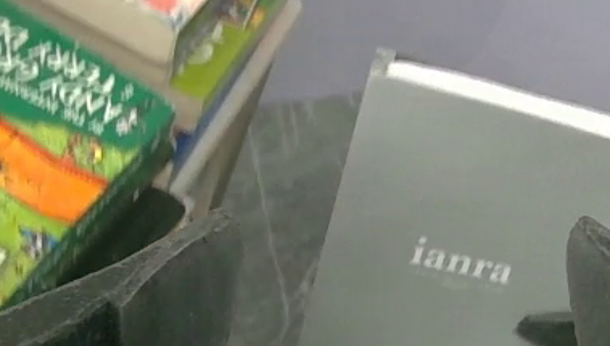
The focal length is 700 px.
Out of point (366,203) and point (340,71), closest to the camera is point (366,203).
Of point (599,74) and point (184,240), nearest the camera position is point (184,240).
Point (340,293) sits 40.1 cm from the camera.
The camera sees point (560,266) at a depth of 36.5 cm.
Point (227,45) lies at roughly 38.4 cm from the camera.
